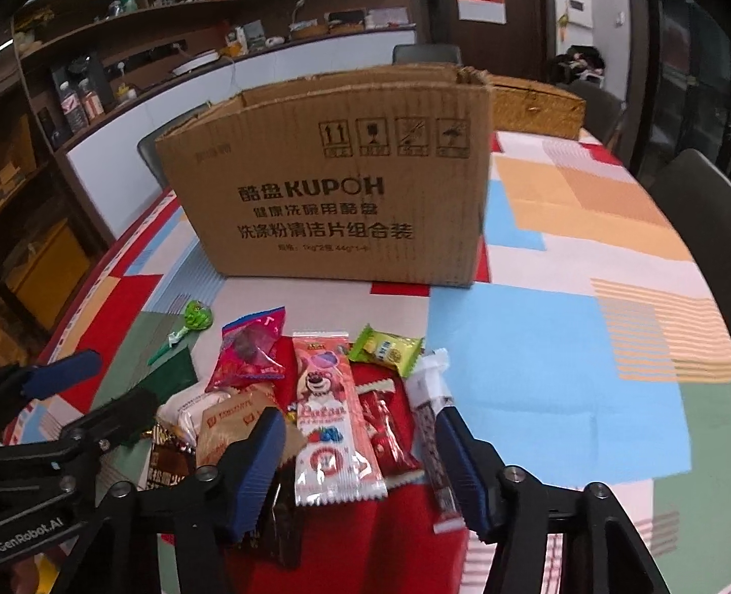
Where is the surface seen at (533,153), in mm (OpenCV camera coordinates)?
(260, -231, 402)

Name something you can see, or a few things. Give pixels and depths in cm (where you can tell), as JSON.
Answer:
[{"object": "wicker basket", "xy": [533, 106], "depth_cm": 43.0}, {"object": "red packet", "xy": [386, 436], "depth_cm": 15.2}, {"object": "long dark bar", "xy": [432, 425]}, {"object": "small green packet", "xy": [386, 352], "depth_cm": 19.2}, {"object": "pink bear-print packet", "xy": [330, 420], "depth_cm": 14.2}]

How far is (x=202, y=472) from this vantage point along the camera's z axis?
0.068 metres

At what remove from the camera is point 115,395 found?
0.209 metres

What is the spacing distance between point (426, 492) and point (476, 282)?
16.1cm

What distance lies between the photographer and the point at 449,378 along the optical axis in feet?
0.616

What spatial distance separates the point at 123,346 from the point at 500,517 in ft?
1.114

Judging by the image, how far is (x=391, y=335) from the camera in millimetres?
201

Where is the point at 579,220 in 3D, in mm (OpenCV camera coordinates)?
(237, -92, 283)

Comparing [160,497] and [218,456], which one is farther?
[218,456]

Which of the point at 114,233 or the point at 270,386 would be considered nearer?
the point at 270,386

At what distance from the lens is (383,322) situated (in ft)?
0.737

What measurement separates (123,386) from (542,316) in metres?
0.361

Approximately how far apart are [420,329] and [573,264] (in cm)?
16.3

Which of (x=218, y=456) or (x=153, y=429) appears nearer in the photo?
(x=218, y=456)

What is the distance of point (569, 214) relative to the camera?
291 mm

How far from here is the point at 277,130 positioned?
16.0 cm

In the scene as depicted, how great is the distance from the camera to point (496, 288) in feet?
0.761
